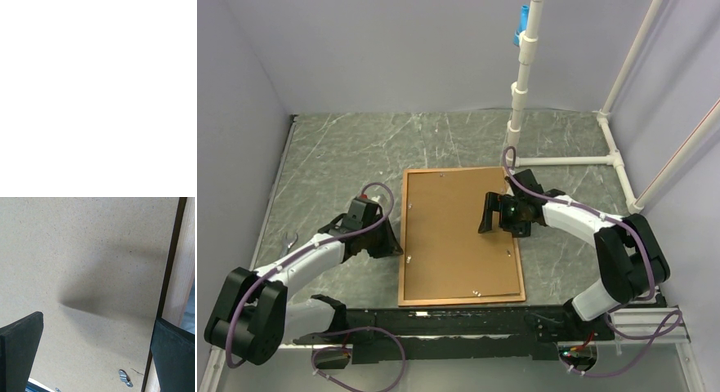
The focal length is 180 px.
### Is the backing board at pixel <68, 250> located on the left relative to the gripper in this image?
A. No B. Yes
B.

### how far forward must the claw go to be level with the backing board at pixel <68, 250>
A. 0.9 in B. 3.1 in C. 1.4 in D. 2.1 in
C.

